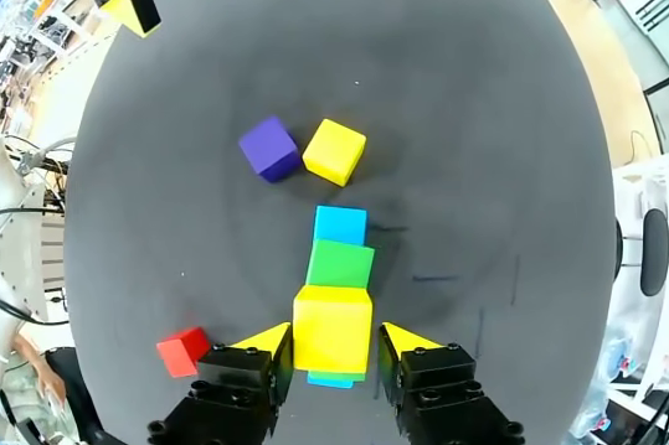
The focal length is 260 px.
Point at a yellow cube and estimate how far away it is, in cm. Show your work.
Position in the image: (333, 153)
Opposite edges: (310, 140), (357, 163)
Apparent span = √((357 − 310)² + (163 − 140)²) = 52 px
Actual span ≈ 3.3 cm
Depth = focal length × actual span ÷ apparent span = 260 × 3.3 ÷ 52 = 16.5 cm
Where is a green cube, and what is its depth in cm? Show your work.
Position in the image: (339, 264)
Opposite edges: (309, 260), (369, 271)
Apparent span = √((369 − 309)² + (271 − 260)²) = 61 px
Actual span ≈ 2.9 cm
Depth = focal length × actual span ÷ apparent span = 260 × 2.9 ÷ 61 = 12.4 cm
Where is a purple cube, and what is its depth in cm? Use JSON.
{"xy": [267, 144], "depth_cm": 15.6}
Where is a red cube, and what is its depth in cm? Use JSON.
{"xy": [181, 348], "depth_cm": 15.0}
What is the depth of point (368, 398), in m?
0.180
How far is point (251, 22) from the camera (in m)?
0.188
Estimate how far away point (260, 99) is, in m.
0.186
